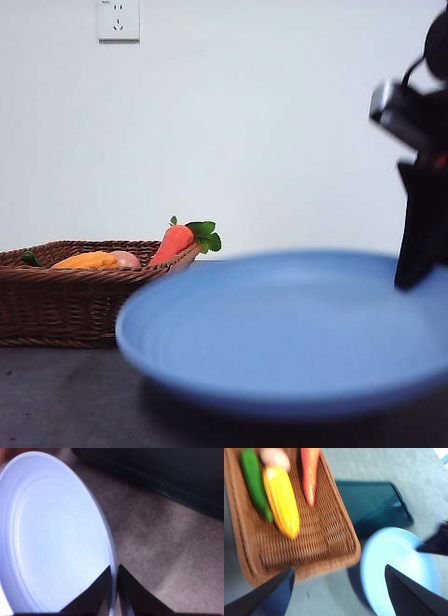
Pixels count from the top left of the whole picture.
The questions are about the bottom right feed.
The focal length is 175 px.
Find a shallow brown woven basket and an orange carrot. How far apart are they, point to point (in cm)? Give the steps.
Shallow brown woven basket: at (329, 547), depth ≈ 35.7 cm
Orange carrot: at (309, 466), depth ≈ 37.0 cm
Gap across the image ≈ 17.5 cm
Depth gap = 37.0 - 35.7 = 1.3 cm
Total distance = √(gap across the image² + depth gap²) = √(17.5² + 1.3²) = 17.5 cm
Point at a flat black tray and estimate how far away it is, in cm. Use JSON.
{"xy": [376, 504], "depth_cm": 51.1}
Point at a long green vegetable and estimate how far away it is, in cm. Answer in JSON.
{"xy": [254, 479], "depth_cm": 31.5}
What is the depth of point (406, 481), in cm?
66.0
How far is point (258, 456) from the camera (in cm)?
35.9
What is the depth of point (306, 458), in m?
0.37
